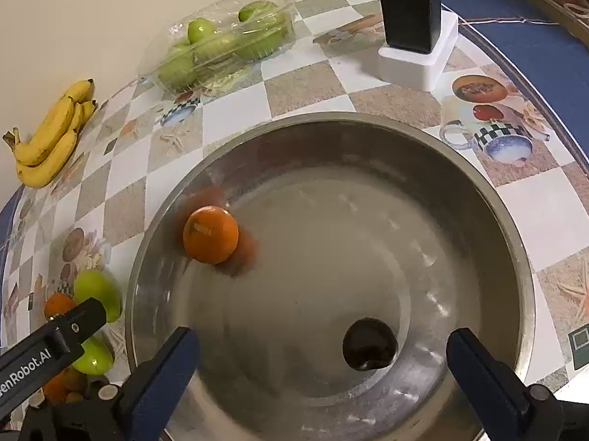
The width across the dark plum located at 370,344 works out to 2.7 centimetres.
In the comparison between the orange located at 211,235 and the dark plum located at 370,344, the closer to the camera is the dark plum.
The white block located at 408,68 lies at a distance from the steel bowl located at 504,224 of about 14.9 centimetres.
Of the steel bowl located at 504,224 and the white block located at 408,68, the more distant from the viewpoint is the white block.
